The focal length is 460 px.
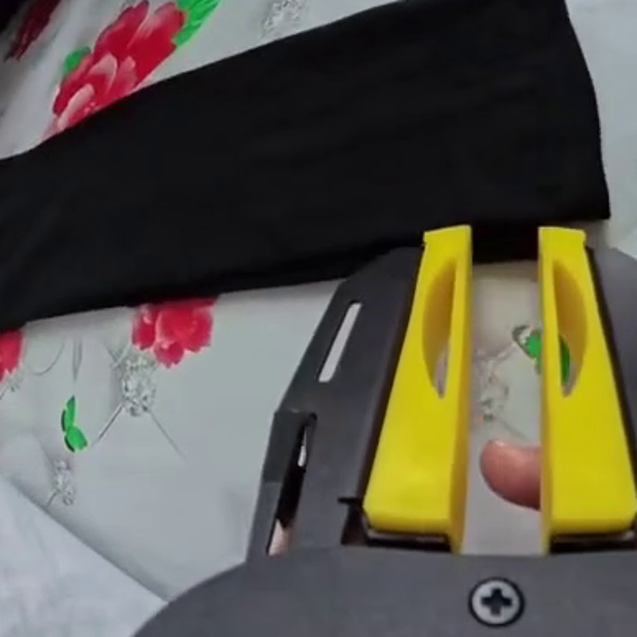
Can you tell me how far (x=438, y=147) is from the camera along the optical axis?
17.5 cm

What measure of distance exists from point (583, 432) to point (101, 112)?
0.362 metres

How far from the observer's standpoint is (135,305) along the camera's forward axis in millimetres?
270

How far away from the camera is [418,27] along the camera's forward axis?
18.4cm

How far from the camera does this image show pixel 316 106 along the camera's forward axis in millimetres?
208

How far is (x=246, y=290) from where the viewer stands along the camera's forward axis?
0.734 feet

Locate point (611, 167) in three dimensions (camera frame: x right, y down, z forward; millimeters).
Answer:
(106, -55, 139)

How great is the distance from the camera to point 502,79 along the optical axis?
0.161 m

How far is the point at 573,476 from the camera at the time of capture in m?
0.059

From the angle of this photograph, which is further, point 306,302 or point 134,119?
point 134,119

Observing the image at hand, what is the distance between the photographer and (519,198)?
0.156 meters

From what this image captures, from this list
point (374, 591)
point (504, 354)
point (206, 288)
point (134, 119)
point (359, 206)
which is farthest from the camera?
point (134, 119)

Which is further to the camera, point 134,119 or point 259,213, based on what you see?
point 134,119

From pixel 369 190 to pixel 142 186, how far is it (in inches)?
6.02

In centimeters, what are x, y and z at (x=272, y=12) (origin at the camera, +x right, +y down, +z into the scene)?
(-3.8, -17.3, 23.8)

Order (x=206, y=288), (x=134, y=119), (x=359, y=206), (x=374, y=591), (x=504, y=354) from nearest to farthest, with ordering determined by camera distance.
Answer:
(x=374, y=591) < (x=504, y=354) < (x=359, y=206) < (x=206, y=288) < (x=134, y=119)

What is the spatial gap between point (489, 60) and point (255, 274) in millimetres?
142

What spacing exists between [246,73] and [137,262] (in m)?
0.121

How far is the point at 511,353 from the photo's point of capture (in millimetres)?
156

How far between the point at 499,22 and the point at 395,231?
0.105 m

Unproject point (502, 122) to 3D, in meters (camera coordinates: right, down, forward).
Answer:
(0.070, -0.078, 0.161)

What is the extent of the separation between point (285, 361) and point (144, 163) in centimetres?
15.8

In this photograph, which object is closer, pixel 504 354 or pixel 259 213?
pixel 504 354
